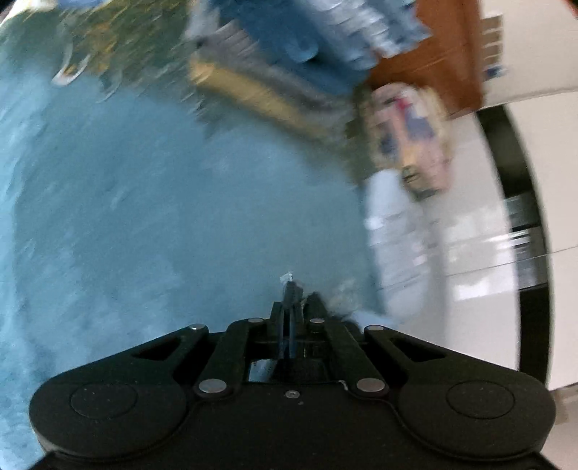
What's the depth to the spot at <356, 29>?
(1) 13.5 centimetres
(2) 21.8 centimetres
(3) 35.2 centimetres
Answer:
2
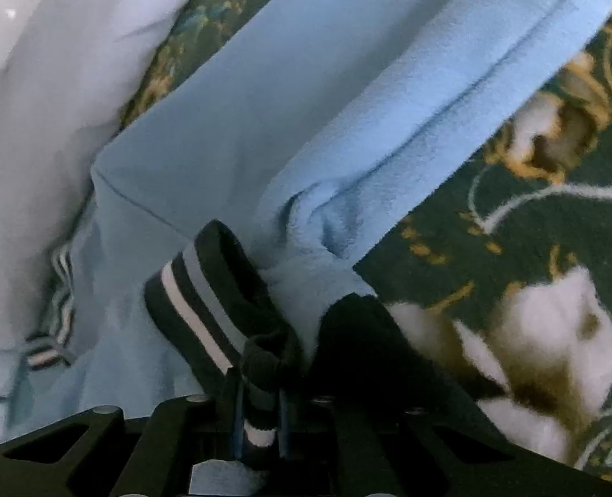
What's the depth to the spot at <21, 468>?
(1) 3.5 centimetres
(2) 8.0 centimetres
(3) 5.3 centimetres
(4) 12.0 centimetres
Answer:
3
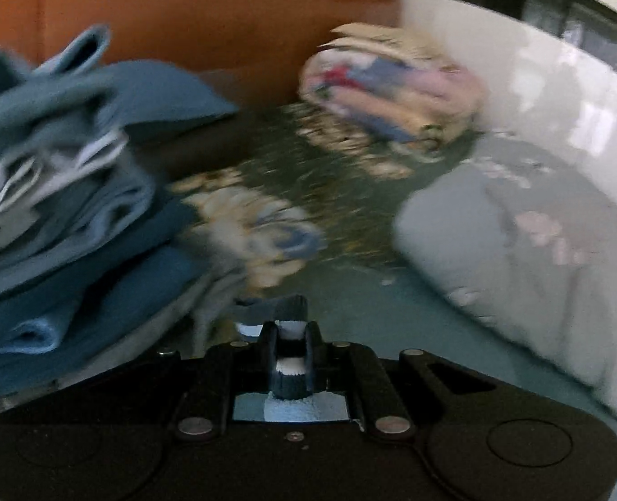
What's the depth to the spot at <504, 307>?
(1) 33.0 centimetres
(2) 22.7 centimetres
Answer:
1
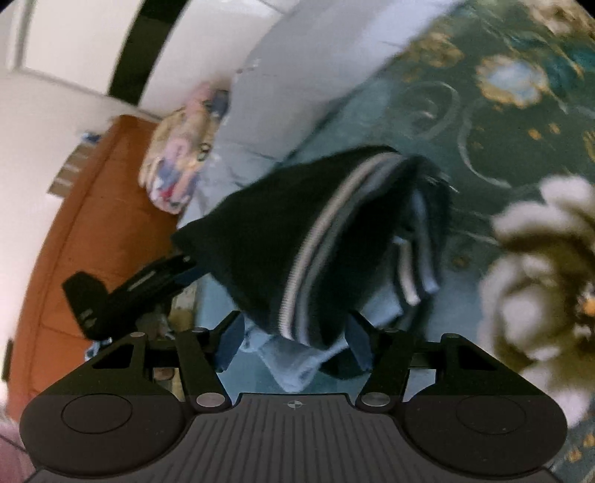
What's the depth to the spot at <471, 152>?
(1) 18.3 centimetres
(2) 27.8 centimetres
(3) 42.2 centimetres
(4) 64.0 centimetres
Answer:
1
